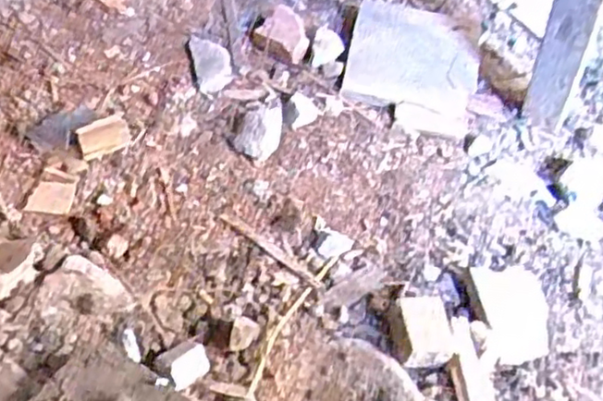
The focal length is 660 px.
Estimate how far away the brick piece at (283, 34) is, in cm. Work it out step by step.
Edges: (263, 19), (304, 56)
Physical span ≈ 7.6 cm
Span in pixels = sqrt((304 - 263)^2 + (56 - 19)^2) = 55 px
Distance = focal length * physical span / span in pixels = 660 * 7.6 / 55 = 91.2 cm
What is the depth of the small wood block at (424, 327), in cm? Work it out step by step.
Edges: (420, 296), (420, 368)
Physical span ≈ 7.0 cm
Span in pixels = 368 - 296 = 72 px
Distance = focal length * physical span / span in pixels = 660 * 7.0 / 72 = 64.2 cm
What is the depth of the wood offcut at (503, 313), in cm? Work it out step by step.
Edges: (507, 267), (507, 365)
Physical span ≈ 10.0 cm
Span in pixels = 365 - 267 = 98 px
Distance = focal length * physical span / span in pixels = 660 * 10.0 / 98 = 67.3 cm
